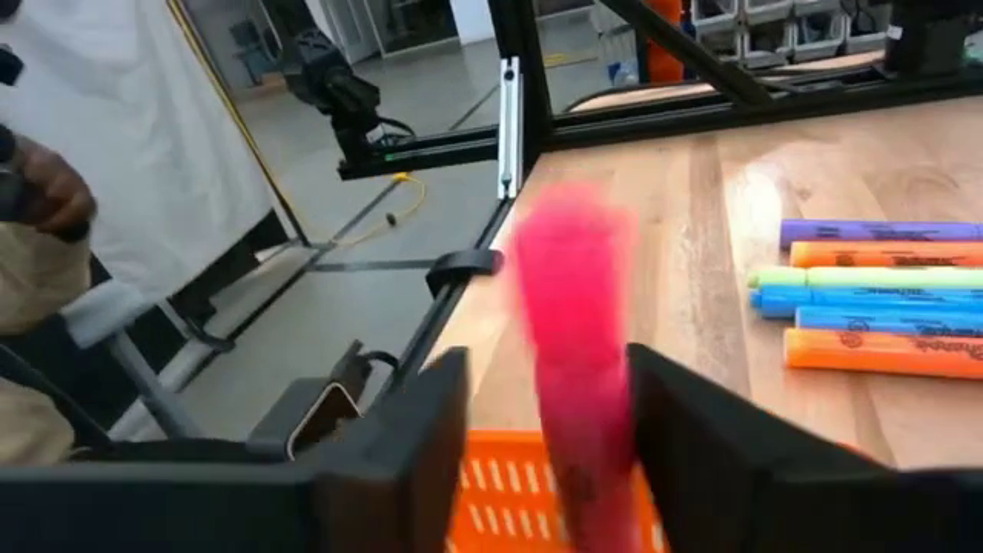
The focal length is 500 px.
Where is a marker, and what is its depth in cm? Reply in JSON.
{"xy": [879, 352], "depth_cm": 21.8}
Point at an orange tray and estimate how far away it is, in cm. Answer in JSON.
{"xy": [507, 512], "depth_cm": 19.0}
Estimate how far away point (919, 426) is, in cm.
20.1
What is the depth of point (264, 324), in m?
2.102
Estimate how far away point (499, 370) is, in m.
0.290
